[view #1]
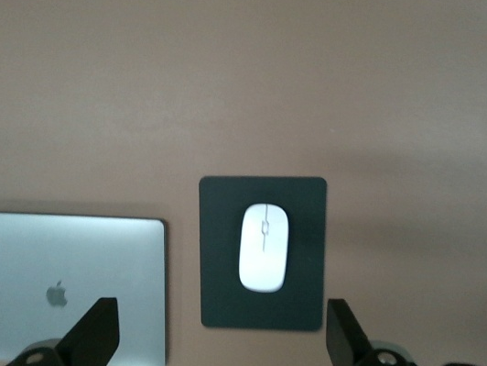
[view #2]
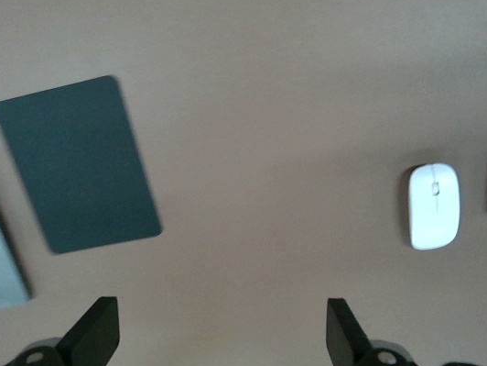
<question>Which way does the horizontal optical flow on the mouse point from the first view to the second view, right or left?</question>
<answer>Right</answer>
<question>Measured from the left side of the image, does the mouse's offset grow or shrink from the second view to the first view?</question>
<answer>Shrink</answer>
